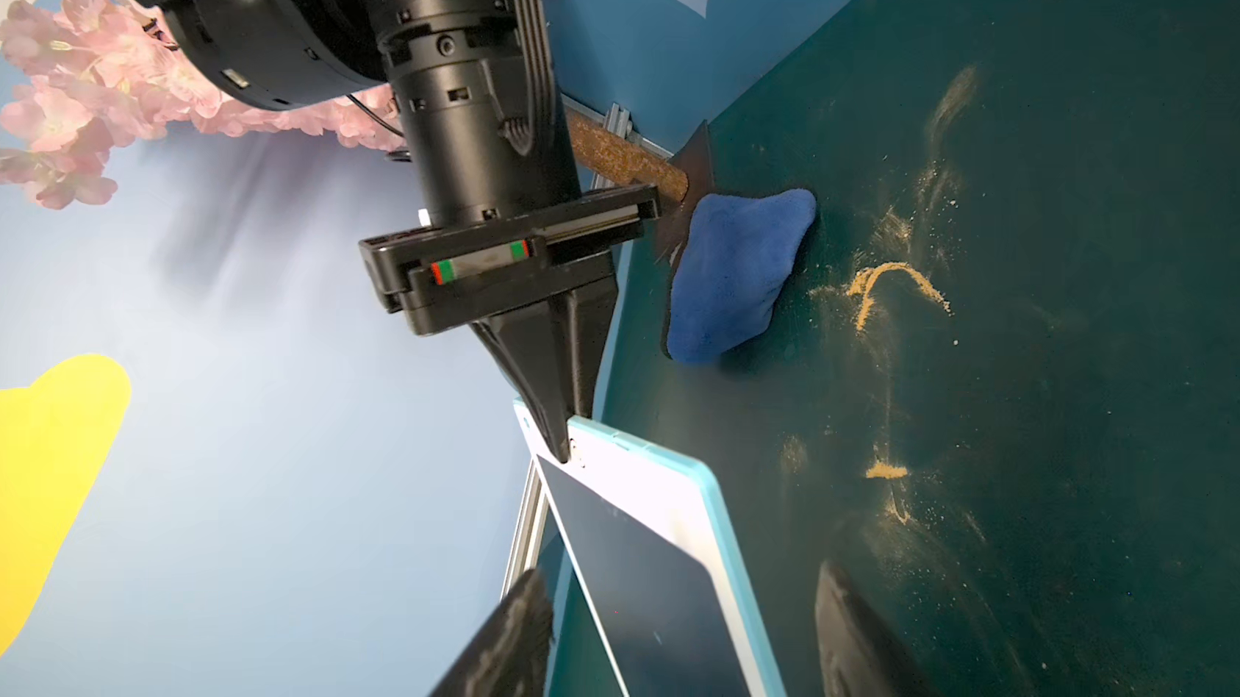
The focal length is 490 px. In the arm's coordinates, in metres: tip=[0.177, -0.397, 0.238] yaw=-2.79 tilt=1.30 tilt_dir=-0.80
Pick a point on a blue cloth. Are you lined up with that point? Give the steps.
Blue cloth: at (736, 273)
Going straight down, the gripper lands at: (742, 570)
Gap right in the image ~ -0.160 m
Gap up in the image ~ 0.224 m
Image right, in the arm's axes = (cos(yaw), sin(yaw)) = (cos(-2.79), sin(-2.79)) = (-0.939, -0.344)
Image up, in the arm's axes = (-sin(yaw), cos(yaw)) = (0.344, -0.939)
Move = gap right * image right + gap up * image up = -0.160 * (-0.939, -0.344) + 0.224 * (0.344, -0.939) = (0.227, -0.155) m
New position = tip + move = (0.177, -0.397) + (0.227, -0.155) = (0.404, -0.552) m
Distance to move = sqrt(0.227**2 + (-0.155)**2) = 0.275 m
Lined up (within 0.02 m)? 0.275 >= 0.02, so no
